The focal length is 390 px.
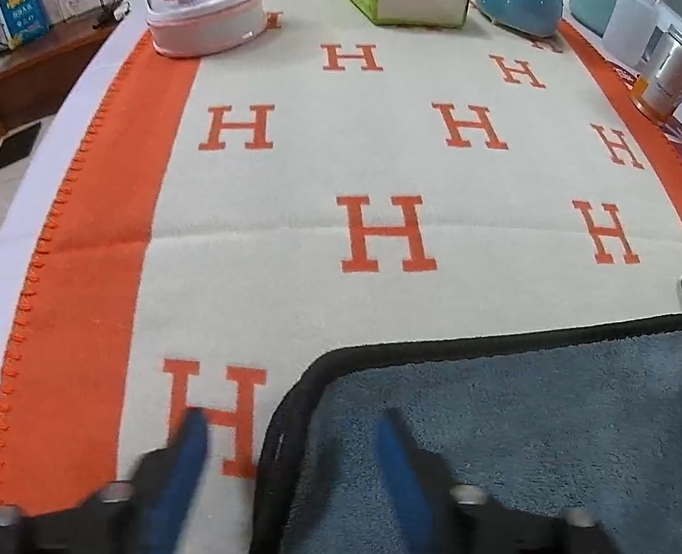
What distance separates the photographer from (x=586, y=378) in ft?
0.493

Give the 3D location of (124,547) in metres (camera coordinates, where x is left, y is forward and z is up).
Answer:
(0.041, 0.054, -0.052)

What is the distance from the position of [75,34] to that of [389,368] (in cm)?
187.5

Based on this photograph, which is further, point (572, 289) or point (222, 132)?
point (222, 132)

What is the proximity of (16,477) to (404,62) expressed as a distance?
1.203ft

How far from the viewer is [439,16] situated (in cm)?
30.7

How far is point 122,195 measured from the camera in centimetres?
19.8

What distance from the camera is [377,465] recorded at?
12.9cm

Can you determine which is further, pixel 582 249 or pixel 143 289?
pixel 582 249

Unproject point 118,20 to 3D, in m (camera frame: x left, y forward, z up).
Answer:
(0.841, 1.154, 1.084)

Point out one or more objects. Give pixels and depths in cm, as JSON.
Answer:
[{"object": "towel", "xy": [514, 461], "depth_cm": 13.1}, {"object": "blanket", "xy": [418, 155], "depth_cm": 22.0}]

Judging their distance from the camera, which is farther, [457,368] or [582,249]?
[582,249]

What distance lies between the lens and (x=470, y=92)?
0.262 meters

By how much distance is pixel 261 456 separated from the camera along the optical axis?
135 millimetres

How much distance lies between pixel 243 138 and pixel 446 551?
0.737 feet

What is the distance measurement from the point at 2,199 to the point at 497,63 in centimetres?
176.8

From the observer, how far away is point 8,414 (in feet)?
0.431

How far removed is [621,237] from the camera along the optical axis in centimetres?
20.6
